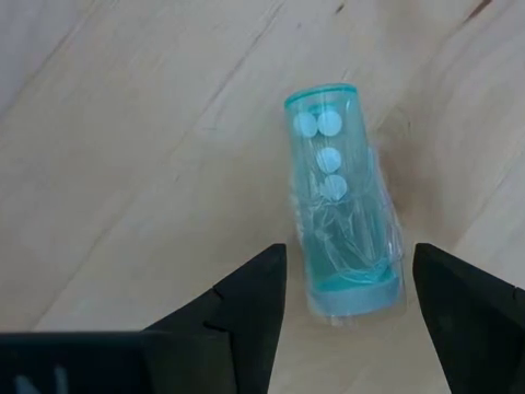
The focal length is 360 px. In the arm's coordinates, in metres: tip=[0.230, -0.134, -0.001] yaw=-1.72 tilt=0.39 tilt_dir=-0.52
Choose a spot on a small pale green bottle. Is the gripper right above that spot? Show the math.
Small pale green bottle: at (338, 197)
Going straight down, the gripper lands at: (348, 262)
Gap right in the picture ≈ -0.003 m
Gap up in the picture ≈ 0.021 m
Picture right, in the arm's axes = (cos(yaw), sin(yaw)) = (cos(-1.72), sin(-1.72)) = (-0.149, -0.989)
Picture up, in the arm's axes = (-sin(yaw), cos(yaw)) = (0.989, -0.149)
Move = gap right · picture right + gap up · picture up = -0.003 · (-0.149, -0.989) + 0.021 · (0.989, -0.149) = (0.021, 0.000) m
Target = tip + move = (0.230, -0.134) + (0.021, 0.000) = (0.251, -0.134) m
Length of the move = √(0.021² + 0.000²) = 0.021 m
Lined up (within 0.02 m)? 0.021 ≥ 0.02, so no
